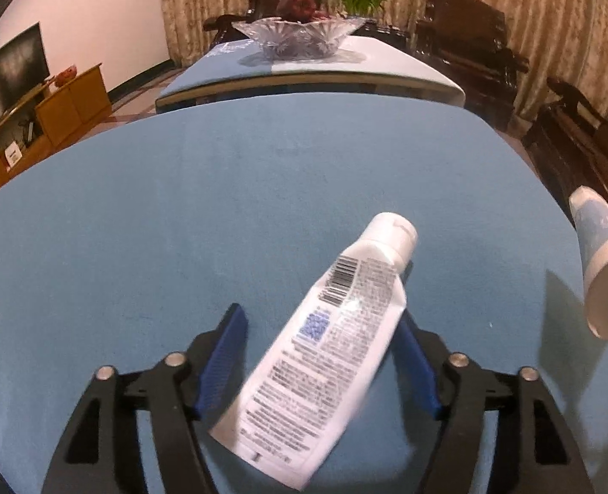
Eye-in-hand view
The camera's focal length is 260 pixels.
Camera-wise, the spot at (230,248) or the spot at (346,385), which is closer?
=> It looks like the spot at (346,385) is nearer.
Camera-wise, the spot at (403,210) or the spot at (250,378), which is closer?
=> It looks like the spot at (250,378) is nearer.
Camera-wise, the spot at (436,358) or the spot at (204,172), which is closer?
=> It looks like the spot at (436,358) is nearer.
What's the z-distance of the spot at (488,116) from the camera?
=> 132.3 centimetres from the camera.
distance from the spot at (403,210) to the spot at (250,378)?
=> They're about 13.2 centimetres apart.
